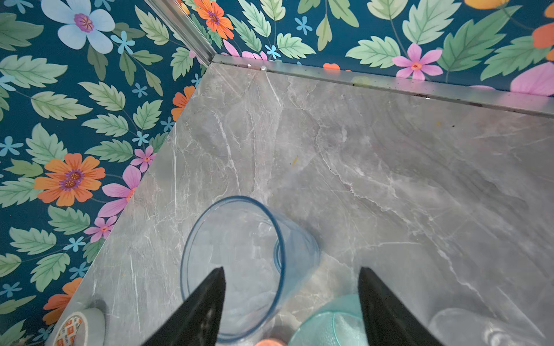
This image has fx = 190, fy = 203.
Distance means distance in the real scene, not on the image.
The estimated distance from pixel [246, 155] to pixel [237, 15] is 240 mm.
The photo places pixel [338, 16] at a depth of 264 mm.
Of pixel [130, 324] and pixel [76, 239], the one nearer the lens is pixel [130, 324].
